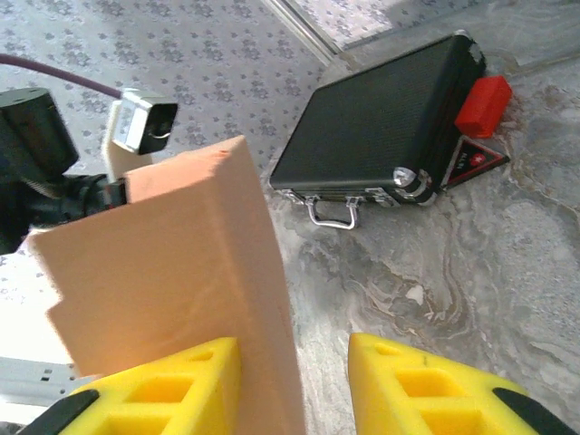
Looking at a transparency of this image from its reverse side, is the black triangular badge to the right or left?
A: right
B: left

B

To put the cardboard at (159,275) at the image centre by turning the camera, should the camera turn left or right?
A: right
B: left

B

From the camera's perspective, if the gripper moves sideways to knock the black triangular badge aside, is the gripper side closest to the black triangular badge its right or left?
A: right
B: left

A

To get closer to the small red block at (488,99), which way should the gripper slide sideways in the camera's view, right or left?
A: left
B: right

B

